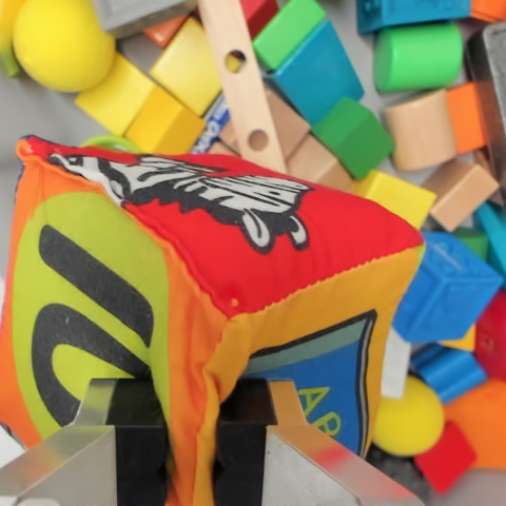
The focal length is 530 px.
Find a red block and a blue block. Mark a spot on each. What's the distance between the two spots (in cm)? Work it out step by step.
Red block: at (451, 458), depth ≈ 44.2 cm
Blue block: at (453, 285), depth ≈ 34.0 cm
Gap across the image ≈ 15.4 cm
Depth gap = 44.2 − 34.0 = 10.2 cm
Straight-line distance = √(gap across the image² + depth gap²) = √(15.4² + 10.2²) = 18.5 cm
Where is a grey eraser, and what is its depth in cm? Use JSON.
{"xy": [505, 52], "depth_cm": 34.5}
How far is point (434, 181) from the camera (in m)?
0.399
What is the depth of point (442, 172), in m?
0.401
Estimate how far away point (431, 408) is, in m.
0.420
